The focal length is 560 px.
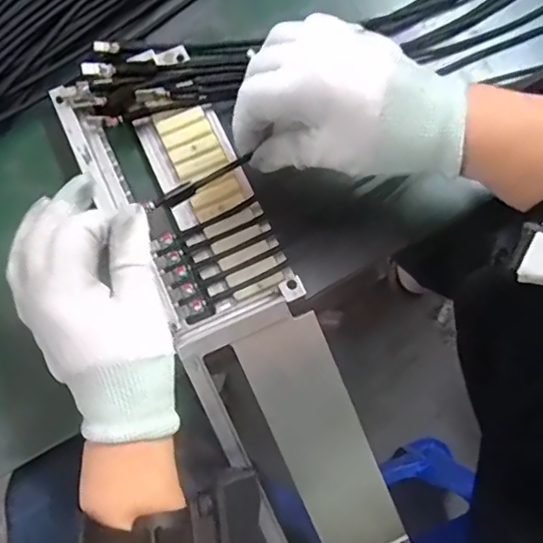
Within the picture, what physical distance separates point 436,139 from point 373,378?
2.704ft

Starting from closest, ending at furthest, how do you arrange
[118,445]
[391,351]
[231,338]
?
1. [118,445]
2. [231,338]
3. [391,351]

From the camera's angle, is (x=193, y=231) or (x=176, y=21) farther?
(x=176, y=21)

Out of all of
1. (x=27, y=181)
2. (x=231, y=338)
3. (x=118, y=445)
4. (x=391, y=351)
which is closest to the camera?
(x=118, y=445)

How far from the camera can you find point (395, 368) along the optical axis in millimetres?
1059

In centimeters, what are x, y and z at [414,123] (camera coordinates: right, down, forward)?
(7.3, -7.5, 29.2)

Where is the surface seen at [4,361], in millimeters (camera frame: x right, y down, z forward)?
(-178, 60, 368)

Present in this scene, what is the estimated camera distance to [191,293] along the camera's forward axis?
356 mm

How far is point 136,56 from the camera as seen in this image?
0.394 m

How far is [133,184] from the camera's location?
1.272 feet

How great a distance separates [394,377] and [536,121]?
32.11 inches

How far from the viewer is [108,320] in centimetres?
29.1

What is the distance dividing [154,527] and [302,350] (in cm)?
13.6

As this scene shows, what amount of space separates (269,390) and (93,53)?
0.875ft

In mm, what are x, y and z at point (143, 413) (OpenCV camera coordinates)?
(-67, 74, 288)

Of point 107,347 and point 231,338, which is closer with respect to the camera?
point 107,347

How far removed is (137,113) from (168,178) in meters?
0.051

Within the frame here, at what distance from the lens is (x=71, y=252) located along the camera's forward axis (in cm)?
29.1

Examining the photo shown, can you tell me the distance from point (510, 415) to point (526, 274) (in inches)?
7.83

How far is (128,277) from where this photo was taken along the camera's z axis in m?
0.299

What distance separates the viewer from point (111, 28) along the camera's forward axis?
40.7 cm

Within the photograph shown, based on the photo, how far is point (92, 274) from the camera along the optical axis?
0.965 feet

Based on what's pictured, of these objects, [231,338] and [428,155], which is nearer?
[428,155]
